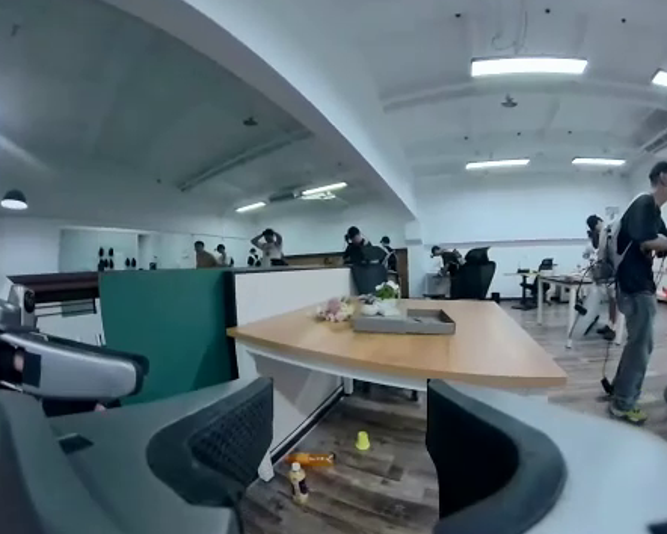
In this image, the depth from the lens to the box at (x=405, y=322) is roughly 0.7 metres.
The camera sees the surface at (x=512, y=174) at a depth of 4.2 metres.
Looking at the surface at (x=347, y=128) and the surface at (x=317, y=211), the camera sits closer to the surface at (x=347, y=128).
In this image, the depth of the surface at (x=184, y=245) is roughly 5.6 metres.
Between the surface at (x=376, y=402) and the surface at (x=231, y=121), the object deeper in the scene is the surface at (x=231, y=121).
